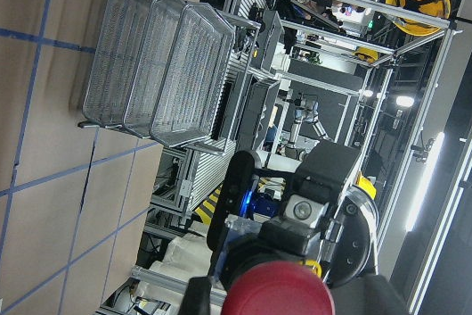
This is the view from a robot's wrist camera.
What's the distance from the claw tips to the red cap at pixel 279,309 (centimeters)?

That's about 0.6 centimeters.

